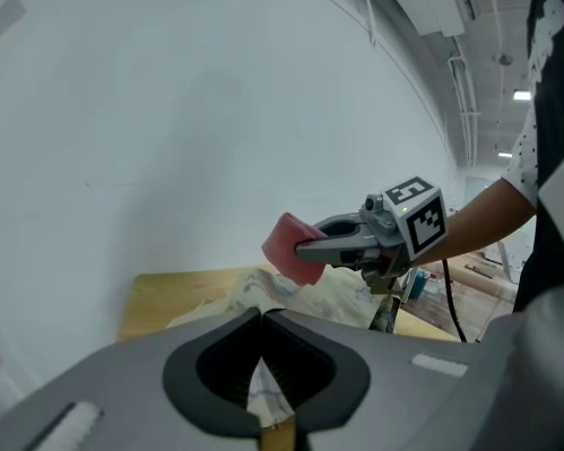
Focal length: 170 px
How much greater is the camera distance to the spot at pixel <379, 164> than to the spot at pixel <226, 72>?
The spot at pixel <379, 164> is farther by 18.8 in.
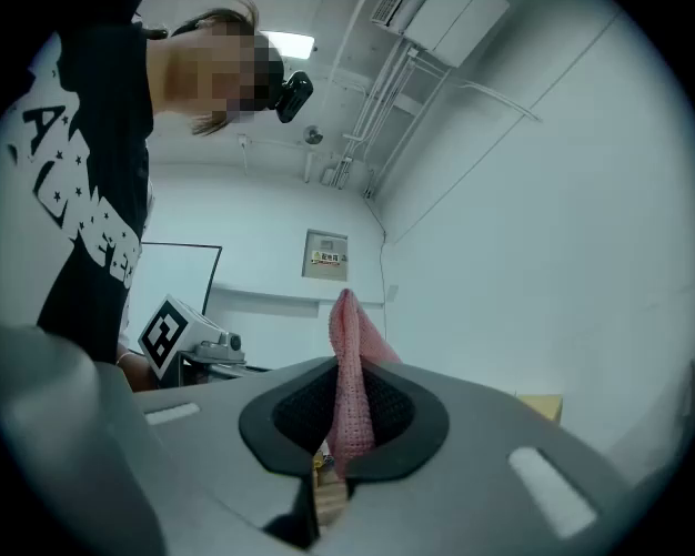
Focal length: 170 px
How much greater is the camera distance to the spot at pixel <375, 183> than to the spot at pixel <452, 203>?
The spot at pixel <375, 183> is farther by 38.2 in.
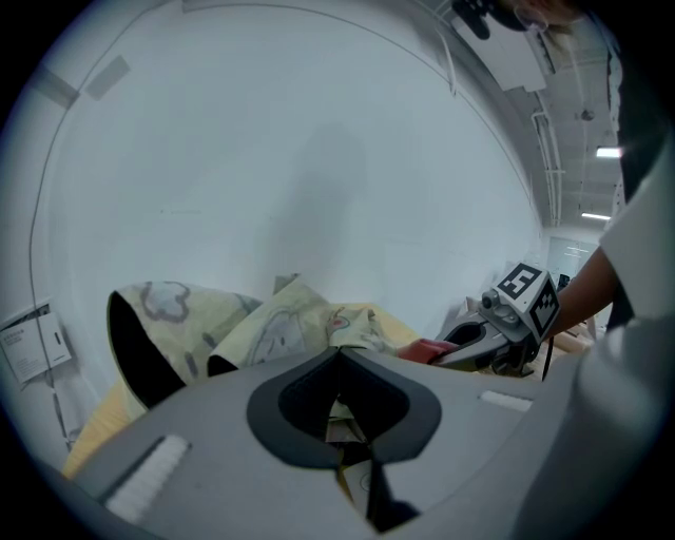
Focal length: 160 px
How much greater is the camera distance to the spot at pixel <309, 185> than to the spot at pixel <461, 327>?
The spot at pixel <309, 185> is farther by 9.2 in.
